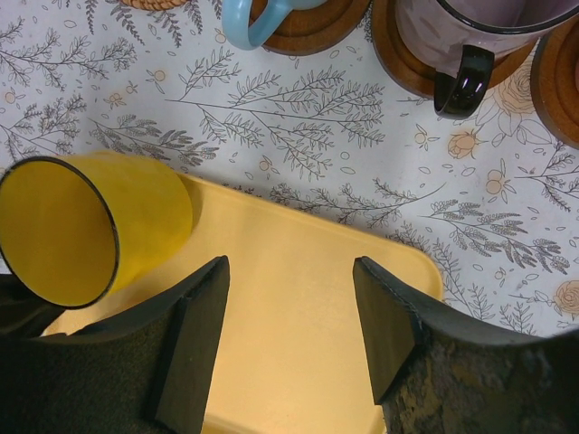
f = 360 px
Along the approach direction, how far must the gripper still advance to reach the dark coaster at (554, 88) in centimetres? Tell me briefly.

13.3 cm from the fingertips.

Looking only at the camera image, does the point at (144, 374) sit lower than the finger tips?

Yes.

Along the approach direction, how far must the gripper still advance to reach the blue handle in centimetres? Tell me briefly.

10.1 cm from the fingertips.

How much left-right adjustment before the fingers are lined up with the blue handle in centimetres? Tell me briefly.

About 2.3 cm to the left.

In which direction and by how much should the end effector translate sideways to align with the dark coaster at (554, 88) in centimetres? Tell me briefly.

About 17.1 cm to the right.

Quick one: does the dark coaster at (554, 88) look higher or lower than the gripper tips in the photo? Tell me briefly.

The dark coaster at (554, 88) is higher in the photo.

